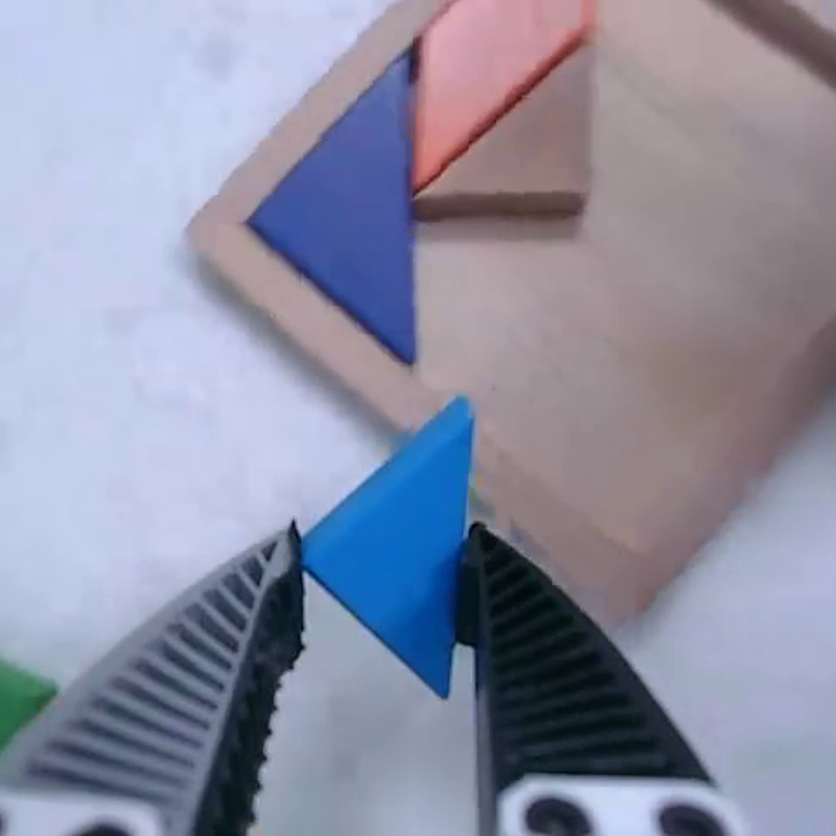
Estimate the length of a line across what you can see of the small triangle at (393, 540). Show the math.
Real size ≈ 2.4 cm
Opposite edges: (309, 531), (461, 548)
Size in pixels = sqrt((461 - 309)^2 + (548 - 531)^2) = 153 px
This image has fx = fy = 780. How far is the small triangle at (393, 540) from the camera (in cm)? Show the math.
Depth = focal length * real size / size in pixels = 780 * 2.4 / 153 = 12.2 cm
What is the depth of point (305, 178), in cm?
16.6
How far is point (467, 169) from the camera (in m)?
0.16
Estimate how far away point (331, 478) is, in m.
0.16
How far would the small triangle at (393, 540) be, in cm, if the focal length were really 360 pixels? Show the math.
Depth = focal length * real size / size in pixels = 360 * 2.4 / 153 = 5.6 cm
